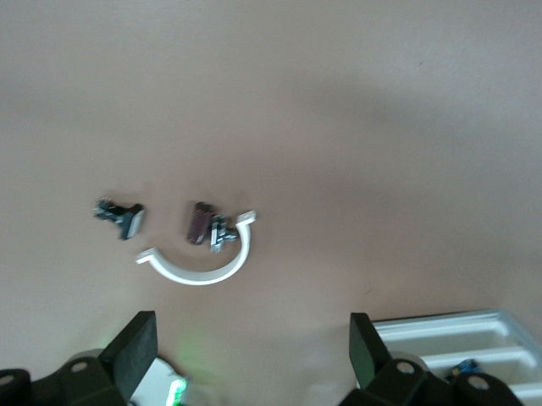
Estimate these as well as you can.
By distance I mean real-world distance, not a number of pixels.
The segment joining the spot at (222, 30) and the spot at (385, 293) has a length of 511 millimeters.
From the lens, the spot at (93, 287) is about 559 millimeters away.
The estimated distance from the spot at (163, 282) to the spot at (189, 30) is 392 millimeters.
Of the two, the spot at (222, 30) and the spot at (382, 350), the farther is the spot at (222, 30).
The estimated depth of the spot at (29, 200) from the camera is 477 millimeters.
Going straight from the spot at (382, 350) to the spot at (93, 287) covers 569 millimeters.
